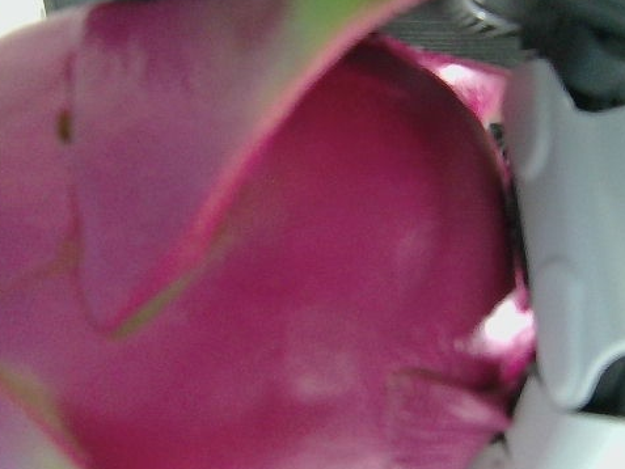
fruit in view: yep
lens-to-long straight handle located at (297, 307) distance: not in the image
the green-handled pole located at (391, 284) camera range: no green-handled pole in view
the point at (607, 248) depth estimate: 8.9 cm
